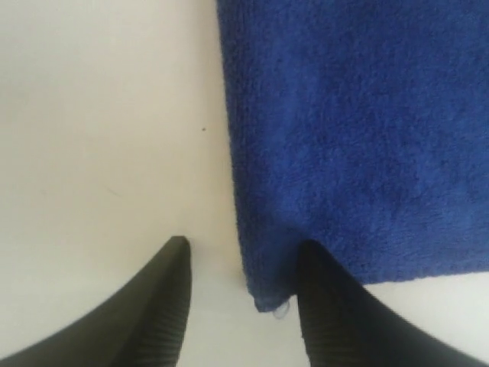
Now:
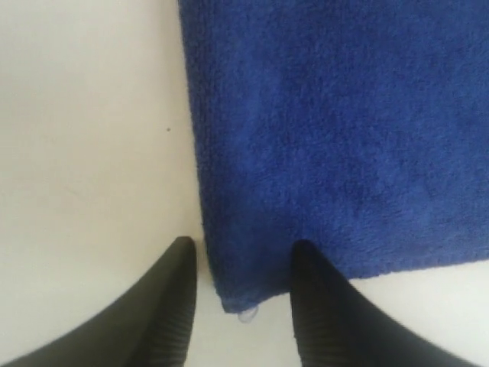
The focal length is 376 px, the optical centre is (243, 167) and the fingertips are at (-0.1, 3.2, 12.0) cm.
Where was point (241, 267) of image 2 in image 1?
[276, 267]
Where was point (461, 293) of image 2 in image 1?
out of view
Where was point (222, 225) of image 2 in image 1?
[258, 226]
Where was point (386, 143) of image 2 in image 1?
[427, 143]
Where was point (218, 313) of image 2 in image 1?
[252, 311]
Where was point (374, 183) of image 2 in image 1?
[413, 184]
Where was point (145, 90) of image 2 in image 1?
[181, 90]
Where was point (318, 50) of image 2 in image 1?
[357, 48]
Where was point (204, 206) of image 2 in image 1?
[239, 206]
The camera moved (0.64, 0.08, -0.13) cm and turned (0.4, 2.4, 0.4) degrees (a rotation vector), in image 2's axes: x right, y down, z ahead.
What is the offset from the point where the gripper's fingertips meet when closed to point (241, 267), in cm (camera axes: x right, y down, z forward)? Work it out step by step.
Match in image 1: (276, 267)
Lens distortion: small
Corrected for the turn = (276, 267) rotated by (-0.4, -2.4, -0.4) degrees = (261, 269)
Parallax in x = 261 − 241 = 20 px
Pixels from centre = 261 − 243 = 18 px
Depth = (focal length × move right − pixels from centre × move ahead) / parallax = (376 × 0.64 − 18 × (-0.13)) / 20 = (240.64 − (-2.34)) / 20 = 242.98 / 20 = 12.1 cm
Right of the camera = (x − centre x) × depth / focal length = (241 − 243) × 12.1 / 376 = -0.1 cm
Down from the camera = (y − centre y) × depth / focal length = (267 − 167) × 12.1 / 376 = 3.2 cm
Offset = (right, down, depth) − fingertips = (-0.1, 3.2, 12.1) − (-0.1, 3.2, 12.0) = (0.0, 0.0, 0.1) cm
Would closing now pinch that exact spot? yes
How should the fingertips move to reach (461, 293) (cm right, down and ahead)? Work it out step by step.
Match in image 1: out of view, so can't triangulate
Estimated depth ≈ 14.9 cm
Right of the camera = (x − centre x) × depth / focal length = (461 − 243) × 14.9 / 376 = 8.6 cm
Down from the camera = (y − centre y) × depth / focal length = (293 − 167) × 14.9 / 376 = 5.0 cm
Offset = (right, down, depth) − fingertips = (8.6, 5.0, 14.9) − (-0.1, 3.2, 12.0) = (8.7, 1.8, 2.9) cm
Would closing now pinch that exact spot? no
